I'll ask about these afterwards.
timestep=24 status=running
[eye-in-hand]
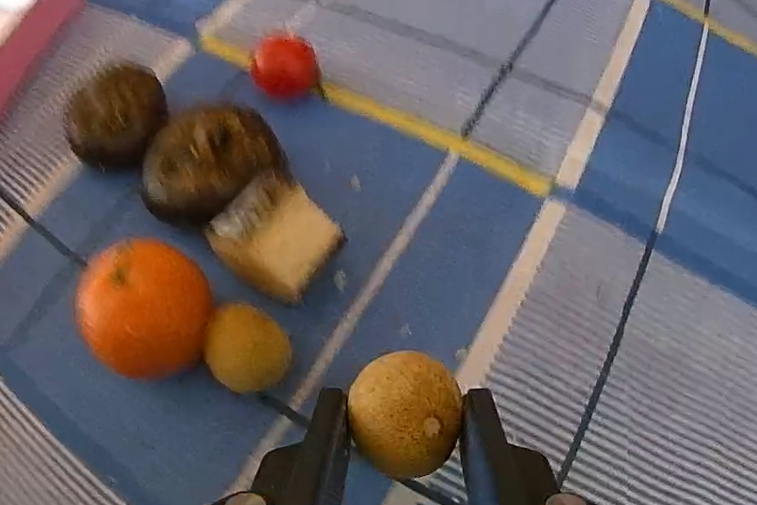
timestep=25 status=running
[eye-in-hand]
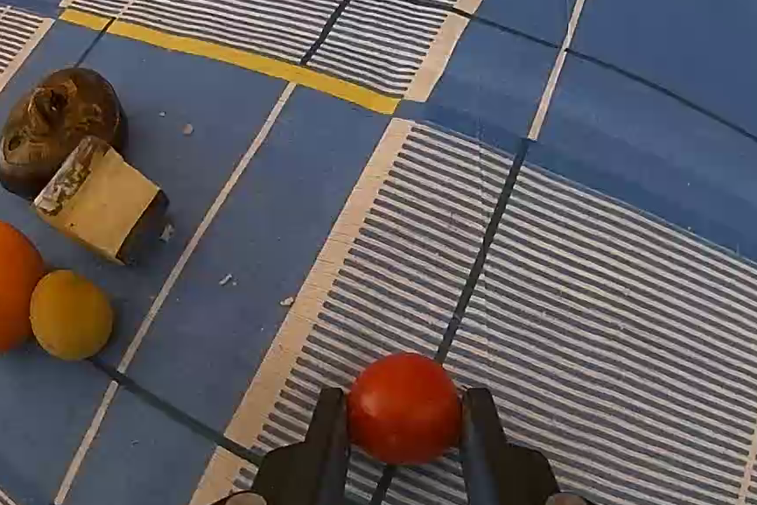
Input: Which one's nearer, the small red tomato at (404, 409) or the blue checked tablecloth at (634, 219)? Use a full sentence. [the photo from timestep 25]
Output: Between the small red tomato at (404, 409) and the blue checked tablecloth at (634, 219), the one that comes first in depth is the small red tomato.
